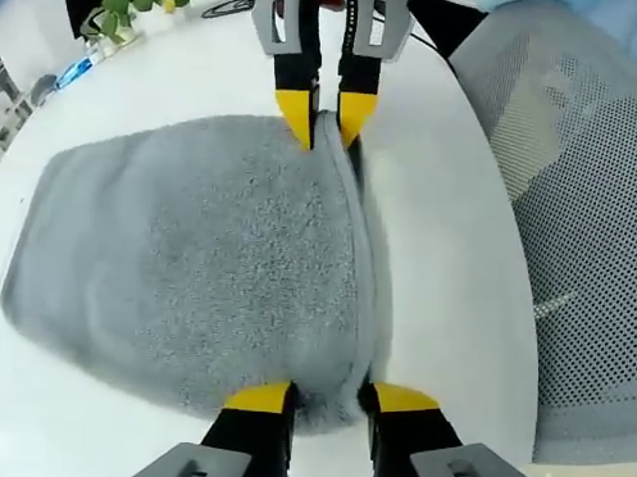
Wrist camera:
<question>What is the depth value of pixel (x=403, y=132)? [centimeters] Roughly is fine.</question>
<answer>20cm</answer>
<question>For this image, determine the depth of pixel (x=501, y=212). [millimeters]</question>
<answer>162mm</answer>
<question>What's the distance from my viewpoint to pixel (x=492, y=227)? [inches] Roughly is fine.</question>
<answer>6in</answer>
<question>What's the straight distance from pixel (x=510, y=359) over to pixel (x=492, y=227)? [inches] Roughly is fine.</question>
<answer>3in</answer>
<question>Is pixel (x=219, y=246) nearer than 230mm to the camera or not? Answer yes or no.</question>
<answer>Yes</answer>
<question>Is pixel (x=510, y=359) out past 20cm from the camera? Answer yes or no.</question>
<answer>No</answer>
